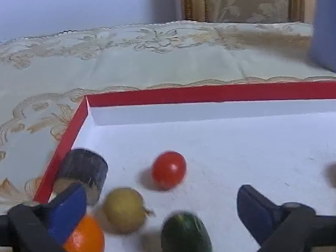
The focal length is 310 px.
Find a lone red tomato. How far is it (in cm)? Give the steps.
Pixel: (168, 170)
Endpoints: (152, 181), (184, 158)
Apparent span = sqrt((184 - 152)**2 + (181 - 158)**2) = 39 px
Physical span ~ 2.9 cm
Distance = focal length * physical span / apparent span = 310 * 2.9 / 39 = 23.1 cm
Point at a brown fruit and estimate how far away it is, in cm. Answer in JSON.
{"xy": [124, 210], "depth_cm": 18.0}
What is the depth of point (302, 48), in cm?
47.1
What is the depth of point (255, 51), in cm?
46.5
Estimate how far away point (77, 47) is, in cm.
53.1
